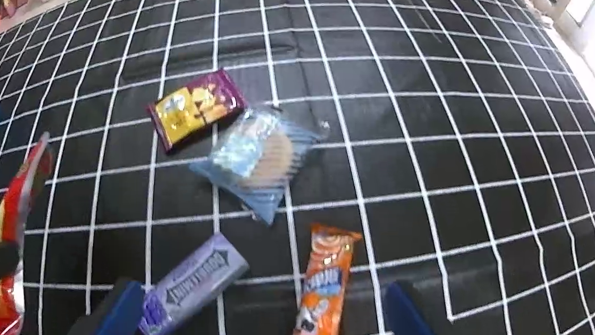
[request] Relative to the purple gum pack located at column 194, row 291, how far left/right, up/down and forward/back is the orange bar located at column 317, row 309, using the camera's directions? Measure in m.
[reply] Right by 0.072 meters, down by 0.007 meters and back by 0.012 meters.
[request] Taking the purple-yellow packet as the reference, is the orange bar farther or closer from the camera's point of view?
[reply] Closer.
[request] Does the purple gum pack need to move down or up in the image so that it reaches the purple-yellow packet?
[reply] Up.
